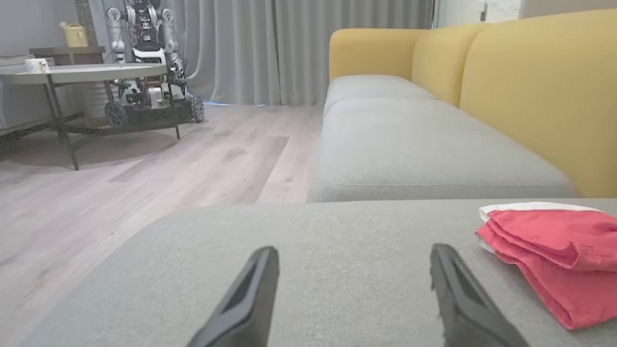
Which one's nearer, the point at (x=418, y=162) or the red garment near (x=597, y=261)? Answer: The red garment near (x=597, y=261)
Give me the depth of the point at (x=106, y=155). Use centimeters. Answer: 236.2 cm
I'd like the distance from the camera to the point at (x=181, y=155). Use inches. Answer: 91.8 in
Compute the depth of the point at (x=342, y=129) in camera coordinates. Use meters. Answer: 1.142 m
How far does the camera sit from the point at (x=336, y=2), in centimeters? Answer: 381.6 cm
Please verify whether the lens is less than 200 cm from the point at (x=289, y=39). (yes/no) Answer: No
